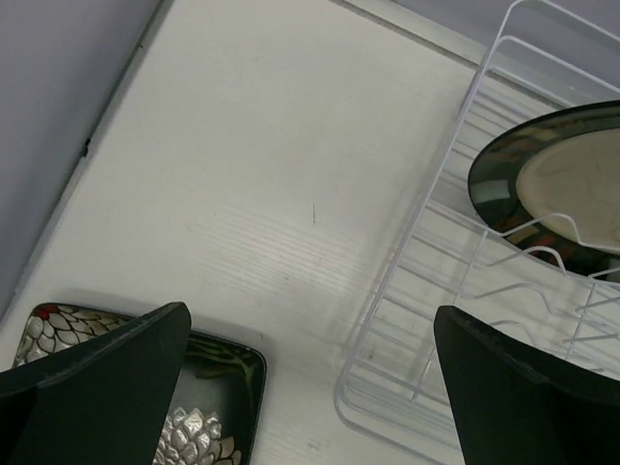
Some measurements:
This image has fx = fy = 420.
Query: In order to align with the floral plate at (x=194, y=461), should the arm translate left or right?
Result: left
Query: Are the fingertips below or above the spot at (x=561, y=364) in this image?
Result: Above
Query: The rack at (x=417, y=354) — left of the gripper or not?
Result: No
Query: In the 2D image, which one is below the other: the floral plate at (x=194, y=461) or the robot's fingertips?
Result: The floral plate at (x=194, y=461)
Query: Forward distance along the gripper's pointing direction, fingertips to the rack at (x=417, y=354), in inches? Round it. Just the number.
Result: 3
